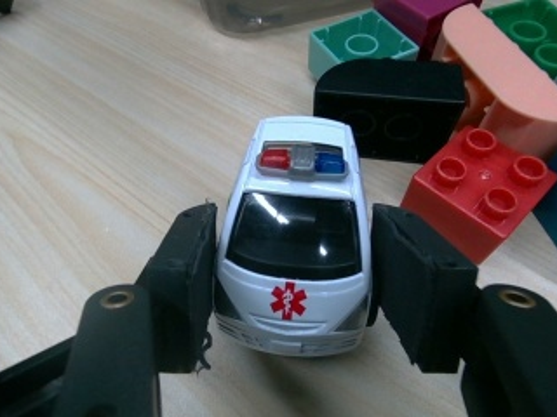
Give the toy ambulance's coordinates in the camera frame, in mm, with axes x right, y down, z forward.
(7, 7, 82)

